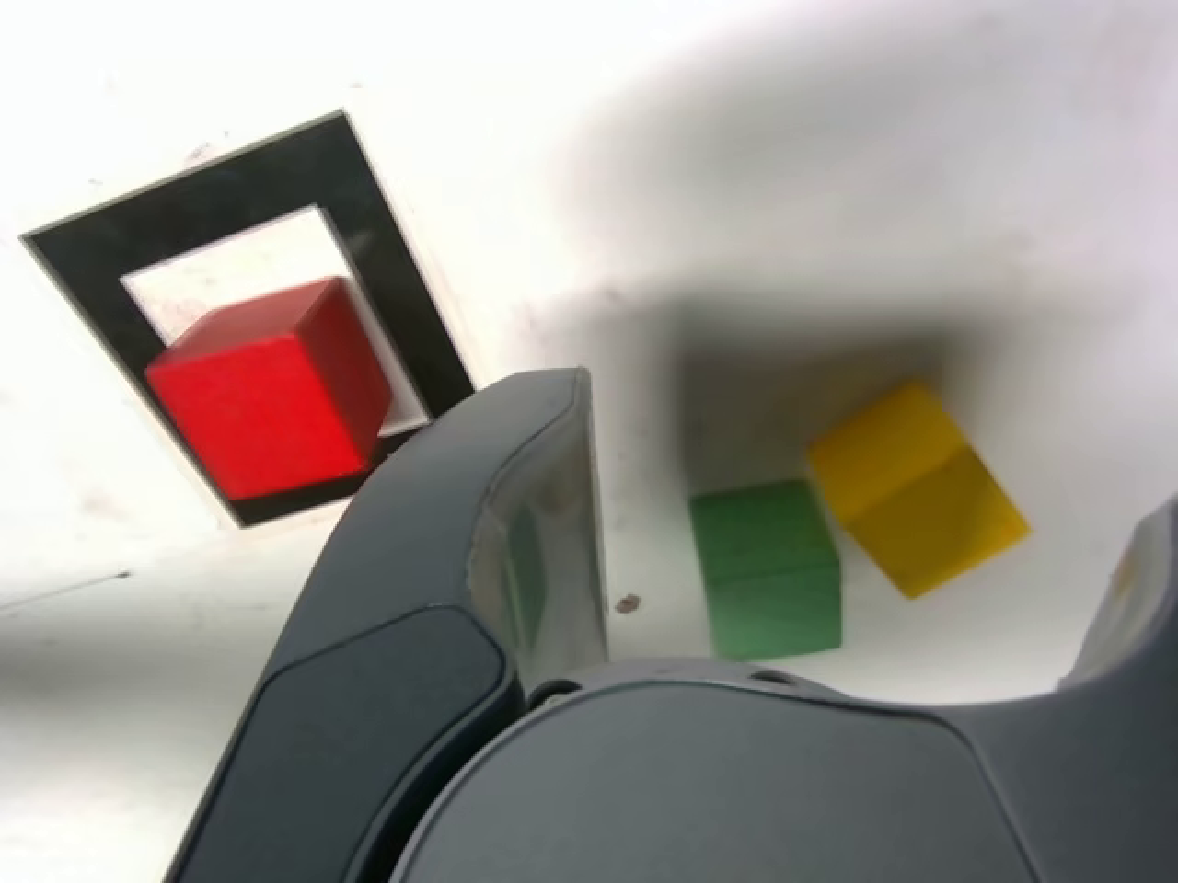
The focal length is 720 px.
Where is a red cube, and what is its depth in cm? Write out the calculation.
Pixel: (277, 390)
Opposite edges: (185, 435), (372, 353)
Apparent span = √((372 − 185)² + (435 − 353)²) = 204 px
True span ≈ 5.3 cm
Distance from the camera = focal length × true span ÷ apparent span = 720 × 5.3 ÷ 204 = 18.7 cm
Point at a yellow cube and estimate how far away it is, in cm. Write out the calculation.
Pixel: (902, 477)
Opposite edges: (856, 415), (965, 569)
Apparent span = √((965 − 856)² + (569 − 415)²) = 189 px
True span ≈ 5.4 cm
Distance from the camera = focal length × true span ÷ apparent span = 720 × 5.4 ÷ 189 = 20.6 cm
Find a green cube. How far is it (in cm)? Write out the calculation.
Pixel: (766, 550)
Opposite edges: (755, 487), (785, 656)
Apparent span = √((785 − 755)² + (656 − 487)²) = 172 px
True span ≈ 5.4 cm
Distance from the camera = focal length × true span ÷ apparent span = 720 × 5.4 ÷ 172 = 22.6 cm
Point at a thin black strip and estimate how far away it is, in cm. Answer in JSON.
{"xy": [308, 166], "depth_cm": 18.3}
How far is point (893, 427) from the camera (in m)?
0.208
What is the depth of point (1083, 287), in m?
0.203
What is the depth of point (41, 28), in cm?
16.6
